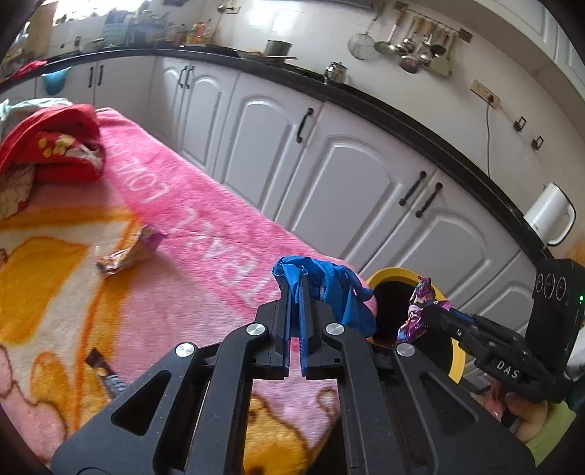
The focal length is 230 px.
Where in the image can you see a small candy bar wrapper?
[106, 373]

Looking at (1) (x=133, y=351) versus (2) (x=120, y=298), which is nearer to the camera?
(1) (x=133, y=351)

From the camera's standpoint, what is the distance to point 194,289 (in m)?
0.198

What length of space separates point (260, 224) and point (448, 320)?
0.811 feet

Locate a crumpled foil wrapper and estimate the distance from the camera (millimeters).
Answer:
(128,250), 175 millimeters

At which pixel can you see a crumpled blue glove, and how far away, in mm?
(329, 289), 123 mm

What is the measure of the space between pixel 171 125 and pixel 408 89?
4.396ft

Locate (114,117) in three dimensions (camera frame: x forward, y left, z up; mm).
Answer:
(376, 445, 289)

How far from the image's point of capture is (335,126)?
641 mm

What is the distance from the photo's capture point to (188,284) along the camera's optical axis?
20.0cm

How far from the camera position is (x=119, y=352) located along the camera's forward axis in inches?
4.84

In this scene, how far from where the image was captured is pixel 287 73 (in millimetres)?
621

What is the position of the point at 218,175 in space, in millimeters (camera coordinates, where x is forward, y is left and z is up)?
(1027, 358, 277)

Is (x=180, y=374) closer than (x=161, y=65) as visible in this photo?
Yes

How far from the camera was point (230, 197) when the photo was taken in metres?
0.318

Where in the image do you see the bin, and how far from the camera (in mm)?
[388,274], 400 mm

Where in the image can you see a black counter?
[402,117]

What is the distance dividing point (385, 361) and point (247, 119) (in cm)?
91.5

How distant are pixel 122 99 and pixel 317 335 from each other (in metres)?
1.645

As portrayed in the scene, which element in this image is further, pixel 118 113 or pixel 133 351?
pixel 118 113

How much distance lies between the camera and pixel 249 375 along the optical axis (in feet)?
0.207

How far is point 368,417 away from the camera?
0.040 m

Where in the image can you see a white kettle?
(548,216)
